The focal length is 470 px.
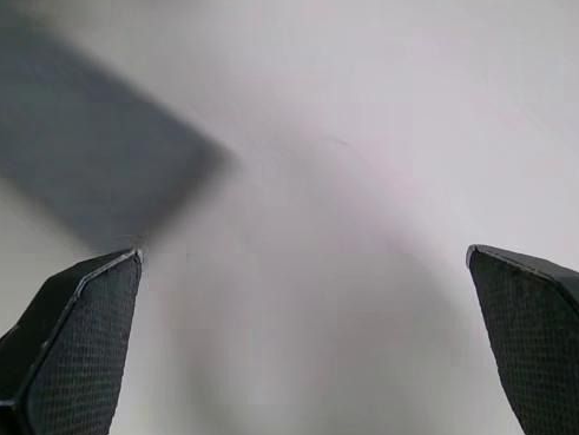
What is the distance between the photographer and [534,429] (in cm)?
7.8

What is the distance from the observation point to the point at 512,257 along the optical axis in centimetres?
9.1

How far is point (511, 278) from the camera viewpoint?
0.287 ft

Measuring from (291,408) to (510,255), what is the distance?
85 millimetres

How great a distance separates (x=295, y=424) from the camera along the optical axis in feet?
0.469

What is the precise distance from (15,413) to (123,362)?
0.033 m

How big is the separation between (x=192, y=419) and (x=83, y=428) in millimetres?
70

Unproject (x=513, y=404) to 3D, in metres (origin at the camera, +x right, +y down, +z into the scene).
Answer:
(0.040, 0.033, 0.084)

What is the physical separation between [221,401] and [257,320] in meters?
0.030

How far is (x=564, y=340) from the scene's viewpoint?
72 mm

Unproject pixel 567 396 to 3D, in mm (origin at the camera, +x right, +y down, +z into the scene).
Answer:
(41, 27, 71)

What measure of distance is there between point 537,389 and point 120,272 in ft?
0.249

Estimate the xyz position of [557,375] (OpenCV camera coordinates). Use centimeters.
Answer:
(4.1, 2.4, 7.3)

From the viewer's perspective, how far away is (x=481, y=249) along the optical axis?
0.100 metres

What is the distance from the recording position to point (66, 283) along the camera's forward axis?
0.233 ft

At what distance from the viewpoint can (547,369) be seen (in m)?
0.075

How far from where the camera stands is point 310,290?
169mm
